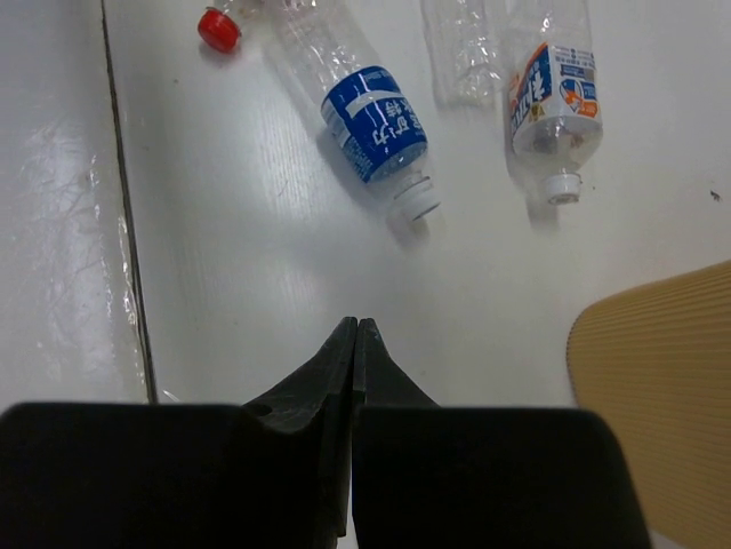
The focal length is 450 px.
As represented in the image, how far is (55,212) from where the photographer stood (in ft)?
1.056

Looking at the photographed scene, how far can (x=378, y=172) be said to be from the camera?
33.6 centimetres

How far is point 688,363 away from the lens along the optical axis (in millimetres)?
261

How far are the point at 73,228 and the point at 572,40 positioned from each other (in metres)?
0.425

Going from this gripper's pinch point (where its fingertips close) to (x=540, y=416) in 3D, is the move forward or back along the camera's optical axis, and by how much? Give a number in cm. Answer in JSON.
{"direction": "back", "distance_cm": 11.6}

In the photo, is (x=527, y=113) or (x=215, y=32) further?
(x=527, y=113)

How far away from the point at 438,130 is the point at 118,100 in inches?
10.44

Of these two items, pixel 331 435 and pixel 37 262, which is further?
pixel 37 262

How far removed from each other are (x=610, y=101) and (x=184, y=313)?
450 millimetres

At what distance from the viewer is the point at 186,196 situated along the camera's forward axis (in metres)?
0.346

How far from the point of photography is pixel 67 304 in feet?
1.022

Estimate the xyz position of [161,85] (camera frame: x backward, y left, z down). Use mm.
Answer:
(-359, 173, -150)

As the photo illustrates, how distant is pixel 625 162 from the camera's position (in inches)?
17.42

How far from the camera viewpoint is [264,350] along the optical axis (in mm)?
336

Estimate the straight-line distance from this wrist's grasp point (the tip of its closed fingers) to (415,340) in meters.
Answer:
0.219

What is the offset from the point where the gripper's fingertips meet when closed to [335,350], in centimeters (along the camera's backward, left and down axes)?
(3.8, 0.4, 0.1)

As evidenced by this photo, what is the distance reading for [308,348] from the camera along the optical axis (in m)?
0.343

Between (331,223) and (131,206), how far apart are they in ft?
0.498

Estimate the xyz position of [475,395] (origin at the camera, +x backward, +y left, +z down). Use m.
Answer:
(-0.363, -0.081, 0.100)

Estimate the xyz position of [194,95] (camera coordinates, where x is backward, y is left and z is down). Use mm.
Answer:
(-363, 148, -143)

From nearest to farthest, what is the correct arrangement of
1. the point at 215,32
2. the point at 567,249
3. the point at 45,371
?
the point at 45,371 < the point at 215,32 < the point at 567,249

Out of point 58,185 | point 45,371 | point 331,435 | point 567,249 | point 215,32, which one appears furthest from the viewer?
point 567,249

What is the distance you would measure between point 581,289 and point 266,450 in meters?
0.412

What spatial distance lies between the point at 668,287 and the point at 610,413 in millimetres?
103

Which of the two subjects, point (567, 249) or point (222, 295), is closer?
point (222, 295)

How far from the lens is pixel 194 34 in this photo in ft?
1.226

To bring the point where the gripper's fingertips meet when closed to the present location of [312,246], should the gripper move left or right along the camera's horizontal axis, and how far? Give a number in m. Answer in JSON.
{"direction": "left", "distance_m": 0.045}
